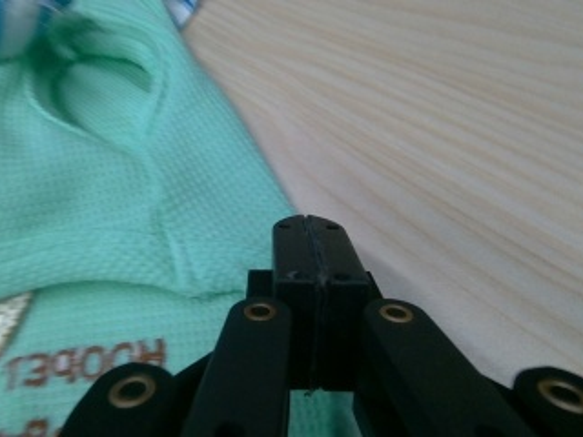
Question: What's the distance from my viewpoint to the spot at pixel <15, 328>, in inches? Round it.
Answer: 4 inches from the camera.

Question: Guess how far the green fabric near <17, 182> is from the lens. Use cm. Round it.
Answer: Depth: 11 centimetres.

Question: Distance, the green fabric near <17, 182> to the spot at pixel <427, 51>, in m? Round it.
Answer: Best guess: 0.16 metres.

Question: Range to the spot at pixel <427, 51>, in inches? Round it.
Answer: Around 7 inches.

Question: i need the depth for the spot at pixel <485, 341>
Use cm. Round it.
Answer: 11 centimetres, roughly.

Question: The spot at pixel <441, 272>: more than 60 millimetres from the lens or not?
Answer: yes

